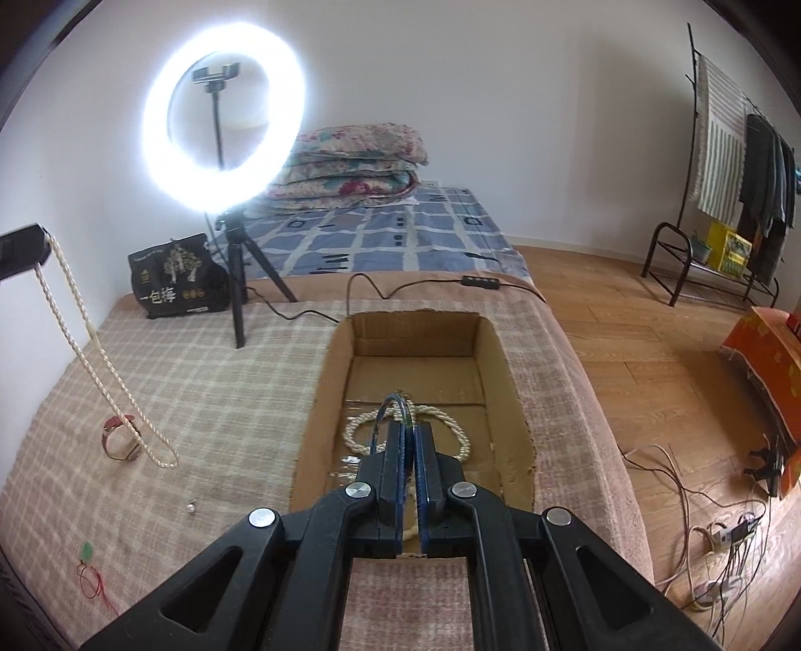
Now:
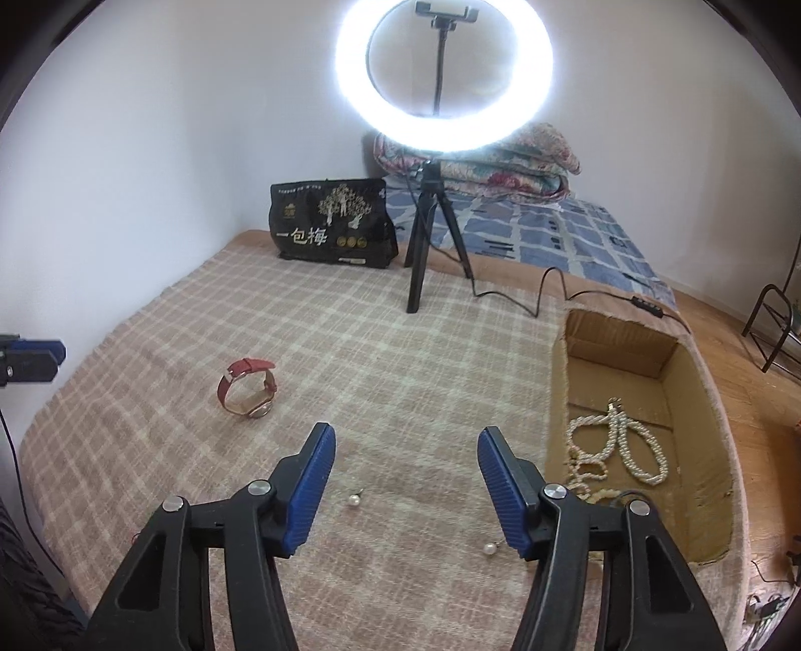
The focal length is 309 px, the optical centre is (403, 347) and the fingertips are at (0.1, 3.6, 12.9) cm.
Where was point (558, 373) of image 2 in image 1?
[330, 379]
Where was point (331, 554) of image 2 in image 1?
[182, 550]
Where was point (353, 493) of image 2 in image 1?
[189, 503]
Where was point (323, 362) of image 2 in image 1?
[171, 407]
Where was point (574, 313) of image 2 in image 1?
[356, 317]
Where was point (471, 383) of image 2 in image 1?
[273, 401]
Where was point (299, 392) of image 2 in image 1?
[156, 434]
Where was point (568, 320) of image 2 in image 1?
[353, 325]
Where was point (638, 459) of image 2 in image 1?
[439, 443]
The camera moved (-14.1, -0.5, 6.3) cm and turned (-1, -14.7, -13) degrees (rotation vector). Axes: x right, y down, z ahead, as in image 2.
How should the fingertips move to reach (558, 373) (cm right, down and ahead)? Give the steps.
In image 1: (330, 379)
Lens distortion: too large to triangulate
Depth ≈ 26.0 cm
Right of the camera ≈ 14.4 cm
Down from the camera ≈ 2.4 cm
Offset = (right, down, depth) − fingertips = (14.4, 2.4, 26.0) − (0.1, 3.6, 12.9) = (14.3, -1.2, 13.1) cm
Would closing now pinch that exact spot? no
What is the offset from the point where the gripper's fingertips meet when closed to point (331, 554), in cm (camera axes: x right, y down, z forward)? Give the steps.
In image 1: (182, 550)
Lens distortion: too large to triangulate
Depth ≈ 17.9 cm
Right of the camera ≈ -5.1 cm
Down from the camera ≈ 14.7 cm
Offset = (right, down, depth) − fingertips = (-5.1, 14.7, 17.9) − (0.1, 3.6, 12.9) = (-5.2, 11.1, 5.0) cm
Would closing now pinch that exact spot? no
